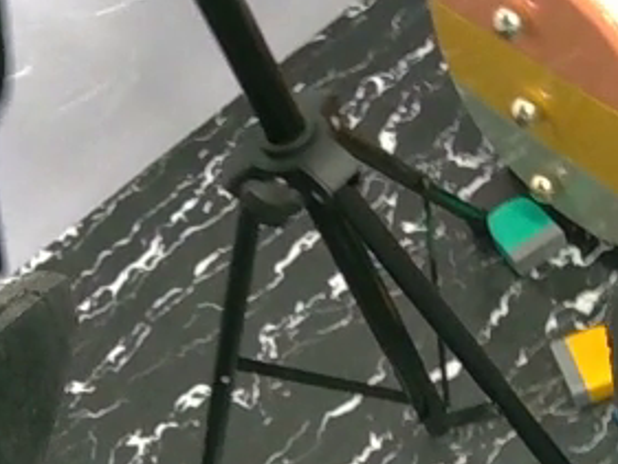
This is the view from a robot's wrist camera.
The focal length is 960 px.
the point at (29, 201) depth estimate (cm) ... 87.0
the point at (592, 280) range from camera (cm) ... 67.3
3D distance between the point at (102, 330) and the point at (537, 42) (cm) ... 43.7
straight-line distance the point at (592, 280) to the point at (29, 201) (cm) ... 49.5
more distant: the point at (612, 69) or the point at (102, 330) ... point at (102, 330)
